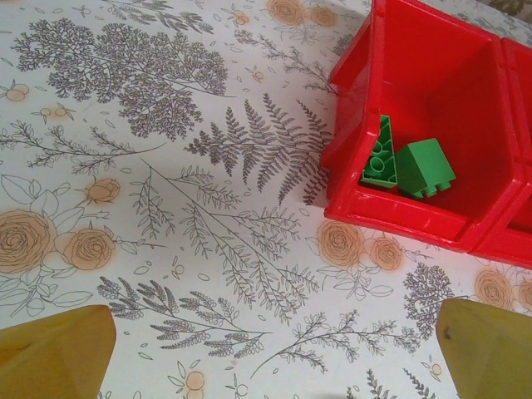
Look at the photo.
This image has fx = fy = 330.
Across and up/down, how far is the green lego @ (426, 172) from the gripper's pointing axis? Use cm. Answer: right 12.2 / down 2.0
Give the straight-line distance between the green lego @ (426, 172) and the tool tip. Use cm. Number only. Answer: 21.1
